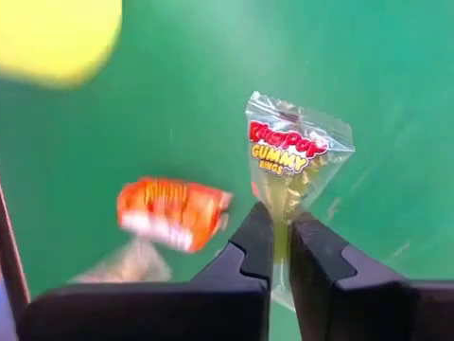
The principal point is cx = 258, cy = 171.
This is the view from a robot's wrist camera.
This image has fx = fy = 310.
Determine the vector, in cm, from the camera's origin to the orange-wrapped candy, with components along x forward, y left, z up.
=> 19.1, 5.3, -2.5
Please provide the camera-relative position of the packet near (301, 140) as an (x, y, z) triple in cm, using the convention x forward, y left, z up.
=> 9.9, -1.4, 0.9
